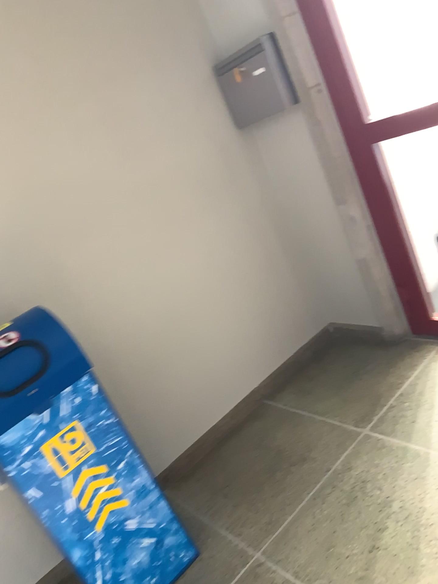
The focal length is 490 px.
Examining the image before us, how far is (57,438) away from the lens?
4.96ft

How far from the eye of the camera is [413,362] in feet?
7.65

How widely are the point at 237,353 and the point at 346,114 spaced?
1.27 m

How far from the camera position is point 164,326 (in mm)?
2305

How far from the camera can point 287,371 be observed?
2715 millimetres

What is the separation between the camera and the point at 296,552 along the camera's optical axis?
5.42 feet

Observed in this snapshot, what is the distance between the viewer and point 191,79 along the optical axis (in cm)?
237

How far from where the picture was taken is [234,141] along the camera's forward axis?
2.53 metres

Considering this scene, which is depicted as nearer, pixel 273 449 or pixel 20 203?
pixel 20 203

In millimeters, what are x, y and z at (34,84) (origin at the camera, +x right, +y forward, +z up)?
(-740, 1947, 821)

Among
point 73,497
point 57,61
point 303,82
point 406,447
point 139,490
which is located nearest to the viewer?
point 73,497

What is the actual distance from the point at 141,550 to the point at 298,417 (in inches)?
37.9

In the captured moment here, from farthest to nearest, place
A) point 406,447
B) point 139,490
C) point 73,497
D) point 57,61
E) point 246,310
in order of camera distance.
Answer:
point 246,310
point 57,61
point 406,447
point 139,490
point 73,497

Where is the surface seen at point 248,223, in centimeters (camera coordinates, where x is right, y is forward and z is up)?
(15, 259, 35)

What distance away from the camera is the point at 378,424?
205cm

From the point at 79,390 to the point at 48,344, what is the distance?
0.58ft

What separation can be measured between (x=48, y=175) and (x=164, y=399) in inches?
44.1

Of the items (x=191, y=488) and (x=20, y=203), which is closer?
(x=20, y=203)

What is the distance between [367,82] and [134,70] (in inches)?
50.5

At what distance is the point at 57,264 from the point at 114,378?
557 mm

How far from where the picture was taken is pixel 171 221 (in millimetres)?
2314

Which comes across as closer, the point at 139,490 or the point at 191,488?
the point at 139,490

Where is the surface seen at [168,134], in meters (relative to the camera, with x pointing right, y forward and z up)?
(-0.24, 2.30, 0.73)
